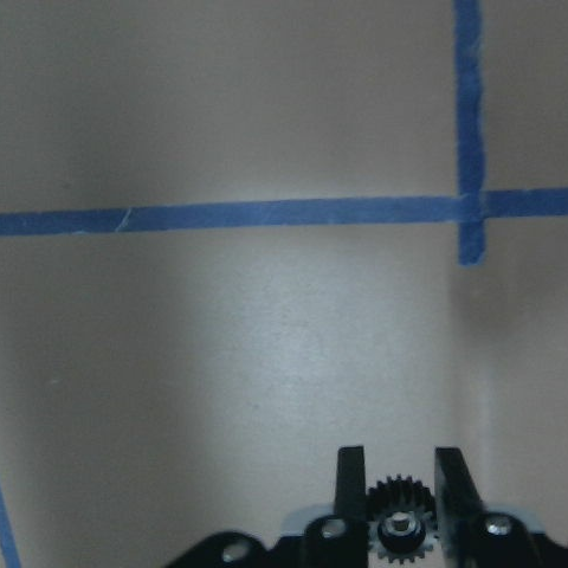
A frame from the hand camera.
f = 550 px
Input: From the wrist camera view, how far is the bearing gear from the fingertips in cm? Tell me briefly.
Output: The separation between the fingertips and the bearing gear measures 0.7 centimetres.
